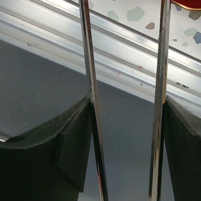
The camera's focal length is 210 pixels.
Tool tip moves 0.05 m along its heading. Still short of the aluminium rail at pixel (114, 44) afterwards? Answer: Yes.
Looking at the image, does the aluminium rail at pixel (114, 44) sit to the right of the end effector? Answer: No.
